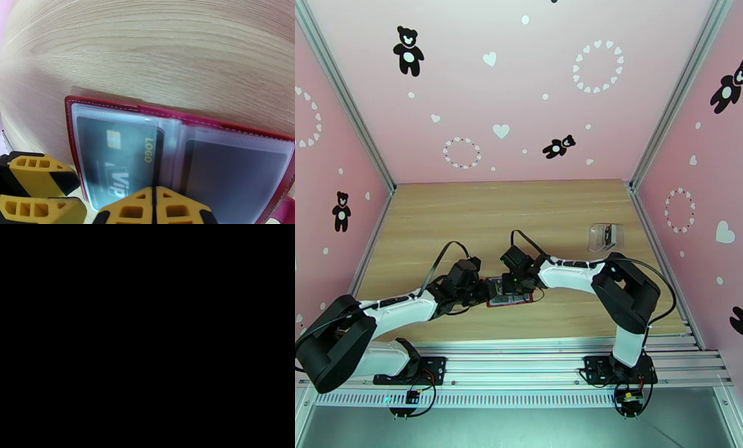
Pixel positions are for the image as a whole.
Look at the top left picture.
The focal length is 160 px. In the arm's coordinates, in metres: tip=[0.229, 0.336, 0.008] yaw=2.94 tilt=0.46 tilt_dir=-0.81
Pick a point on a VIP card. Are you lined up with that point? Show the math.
VIP card: pixel (118, 161)
Where the gripper would land: (158, 189)
Offset right in the picture ≈ -0.024 m
Offset up in the picture ≈ 0.020 m
Picture right, in the arm's axes = (cos(yaw), sin(yaw)) = (cos(2.94), sin(2.94)) = (-0.980, 0.200)
Picture up, in the arm's axes = (-sin(yaw), cos(yaw)) = (-0.200, -0.980)
Move = offset right × picture right + offset up × picture up = -0.024 × (-0.980, 0.200) + 0.020 × (-0.200, -0.980) = (0.020, -0.024) m
Goal = tip + move = (0.229, 0.336) + (0.020, -0.024) = (0.249, 0.312) m
Length of the move = √(0.020² + (-0.024)²) = 0.031 m
Lined up (within 0.02 m)? 0.031 ≥ 0.02, so no
